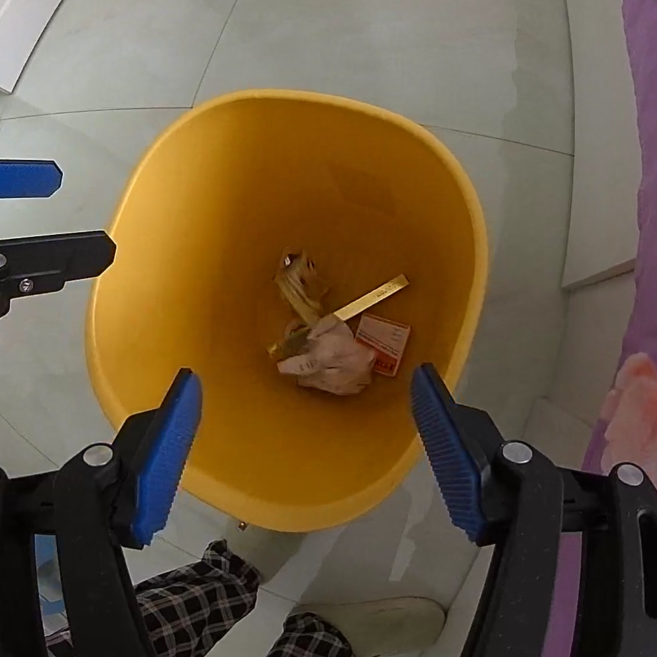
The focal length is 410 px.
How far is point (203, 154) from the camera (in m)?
0.257
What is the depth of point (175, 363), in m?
0.290
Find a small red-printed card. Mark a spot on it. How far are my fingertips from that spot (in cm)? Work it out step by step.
Where the fingertips would meet: pixel (313, 383), depth: about 12.9 cm
Small red-printed card: pixel (384, 340), depth: about 37.3 cm
Ahead = object depth - fingertip depth = 37.3 - 12.9 = 24.4 cm
Right of the fingertips: about 6.7 cm
Down from the fingertips: about 2.9 cm
Straight-line distance = sqrt(ahead^2 + right^2 + down^2) = sqrt(24.4^2 + 6.7^2 + 2.9^2) = 25.5 cm
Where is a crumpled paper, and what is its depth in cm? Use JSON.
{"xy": [334, 354], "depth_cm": 37.8}
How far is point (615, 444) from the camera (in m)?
0.135
